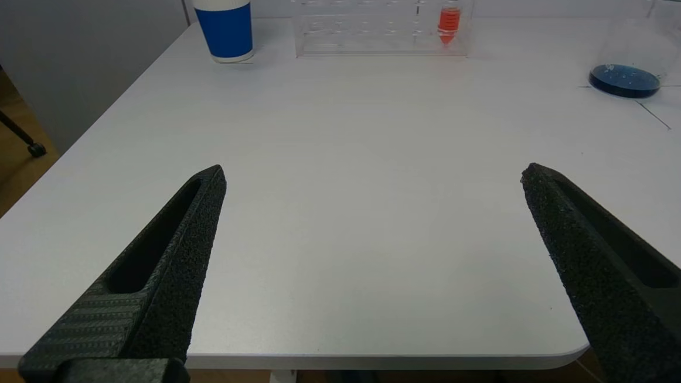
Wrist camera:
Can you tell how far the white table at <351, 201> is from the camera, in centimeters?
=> The white table at <351, 201> sits about 30.3 centimeters away.
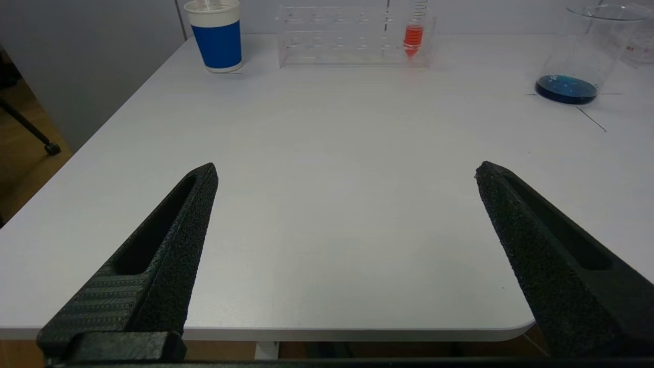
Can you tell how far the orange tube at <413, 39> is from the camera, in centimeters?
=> The orange tube at <413, 39> sits about 50.8 centimeters away.
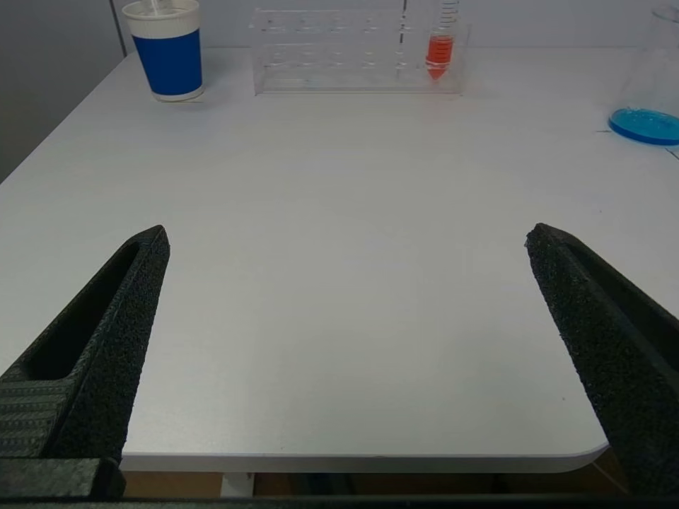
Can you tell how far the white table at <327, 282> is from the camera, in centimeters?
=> The white table at <327, 282> sits about 29.3 centimeters away.
